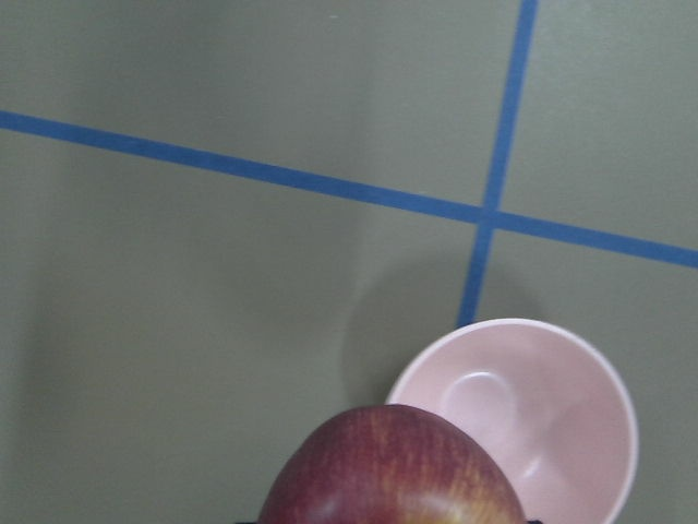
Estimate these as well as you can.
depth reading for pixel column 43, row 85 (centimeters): 29
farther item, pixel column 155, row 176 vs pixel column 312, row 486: pixel column 155, row 176
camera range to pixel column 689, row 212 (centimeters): 28
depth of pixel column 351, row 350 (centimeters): 29
